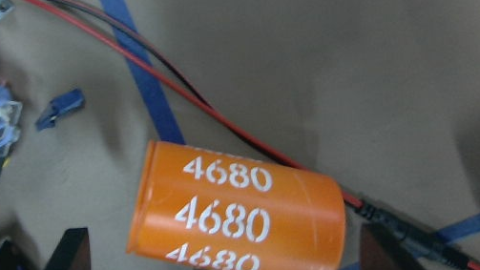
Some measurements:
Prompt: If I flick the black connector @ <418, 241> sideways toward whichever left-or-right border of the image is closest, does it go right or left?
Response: right

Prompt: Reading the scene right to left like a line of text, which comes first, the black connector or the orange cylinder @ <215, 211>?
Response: the black connector

